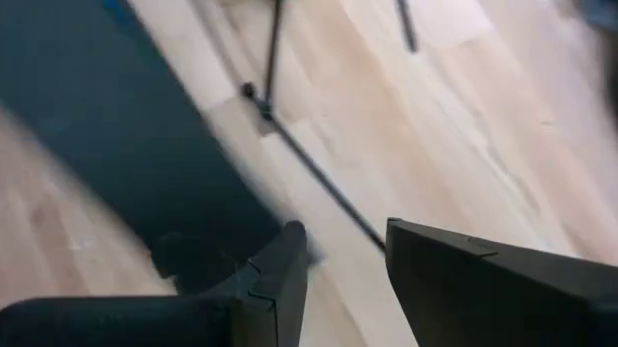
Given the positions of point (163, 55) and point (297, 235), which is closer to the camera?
point (297, 235)

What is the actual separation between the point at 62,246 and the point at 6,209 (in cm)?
3.8

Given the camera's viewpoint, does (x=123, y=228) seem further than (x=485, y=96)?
No

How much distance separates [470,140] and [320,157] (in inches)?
3.83

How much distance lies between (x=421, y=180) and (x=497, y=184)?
0.162 ft

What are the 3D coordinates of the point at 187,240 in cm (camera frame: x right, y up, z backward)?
(-6.9, -3.8, -18.6)

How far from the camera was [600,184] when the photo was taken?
0.21 m

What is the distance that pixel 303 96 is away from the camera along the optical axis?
206mm

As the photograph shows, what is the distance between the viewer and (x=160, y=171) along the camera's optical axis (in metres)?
0.19

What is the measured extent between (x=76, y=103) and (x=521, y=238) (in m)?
0.28

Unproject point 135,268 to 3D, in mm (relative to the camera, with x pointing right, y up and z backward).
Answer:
(-96, -53, -181)

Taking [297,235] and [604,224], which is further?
[604,224]

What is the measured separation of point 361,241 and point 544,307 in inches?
5.83

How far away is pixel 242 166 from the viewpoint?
196 mm

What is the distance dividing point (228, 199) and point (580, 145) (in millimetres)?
229

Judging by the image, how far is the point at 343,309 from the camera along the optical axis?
0.18m

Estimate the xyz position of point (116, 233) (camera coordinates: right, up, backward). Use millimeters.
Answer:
(-108, -34, -184)

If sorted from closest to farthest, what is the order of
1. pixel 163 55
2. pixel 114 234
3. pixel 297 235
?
pixel 297 235 < pixel 114 234 < pixel 163 55

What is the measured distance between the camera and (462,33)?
220 mm

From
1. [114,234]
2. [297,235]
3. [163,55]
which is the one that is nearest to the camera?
[297,235]

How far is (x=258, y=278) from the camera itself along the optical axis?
0.07 m

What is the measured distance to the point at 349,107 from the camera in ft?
0.68

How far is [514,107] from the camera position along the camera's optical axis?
21.3 centimetres
